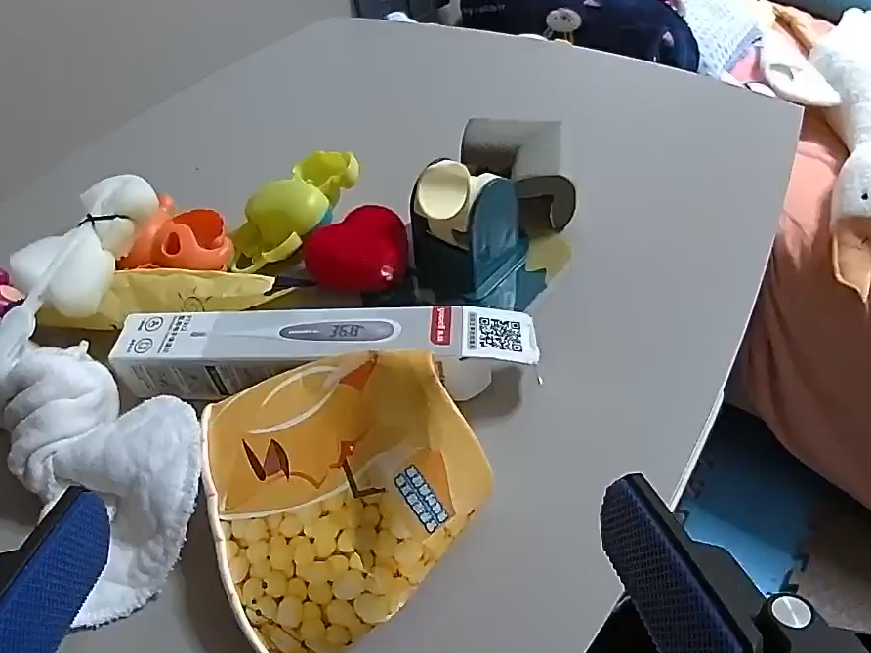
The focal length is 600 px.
What does the red plush heart at pixel <355, 255> measure across? I need it in inches. No need to be exact. Leave out the unit.

2

What's the depth of the red plush heart at pixel <355, 255> in this frame? I need it in inches. No need to be exact. Leave out the unit.

10

Not the pixel distance, the real one: how far is the tall white-and-grey cardboard thermometer box at pixel <187, 355> from the red plush heart at pixel <355, 255>? I need it in inches. No need to be exact. Leave out the unit.

3

